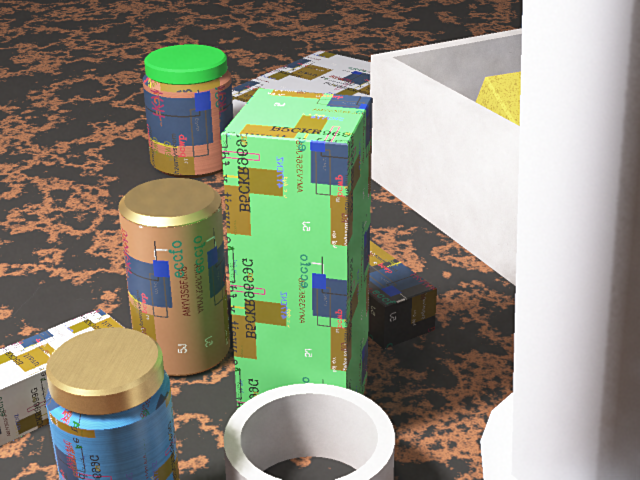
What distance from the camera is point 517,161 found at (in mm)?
742

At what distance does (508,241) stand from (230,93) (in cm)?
31.8

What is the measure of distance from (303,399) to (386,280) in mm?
157

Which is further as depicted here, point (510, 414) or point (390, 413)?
point (390, 413)

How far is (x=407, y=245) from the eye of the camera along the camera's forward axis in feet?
2.752

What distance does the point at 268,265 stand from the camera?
56.3 cm

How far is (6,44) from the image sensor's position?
4.345 feet

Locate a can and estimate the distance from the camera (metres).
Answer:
(177, 271), 0.636 metres

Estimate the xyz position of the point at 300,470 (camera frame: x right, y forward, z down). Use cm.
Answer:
(-1.2, 59.8, 13.8)

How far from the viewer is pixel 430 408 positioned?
64.9cm

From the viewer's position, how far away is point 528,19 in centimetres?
32.5

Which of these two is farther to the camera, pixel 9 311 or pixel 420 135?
pixel 420 135

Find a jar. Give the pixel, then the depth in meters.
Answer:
(187, 109), 0.918 meters

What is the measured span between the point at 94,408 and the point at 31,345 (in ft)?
0.610

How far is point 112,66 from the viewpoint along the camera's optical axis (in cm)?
124.4

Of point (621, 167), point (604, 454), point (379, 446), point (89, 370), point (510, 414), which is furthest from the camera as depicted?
point (379, 446)

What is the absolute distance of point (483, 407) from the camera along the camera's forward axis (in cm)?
64.9

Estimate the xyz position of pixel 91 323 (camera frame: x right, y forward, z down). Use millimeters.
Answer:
(-151, 663, 55)

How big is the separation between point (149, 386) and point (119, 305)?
0.286 m
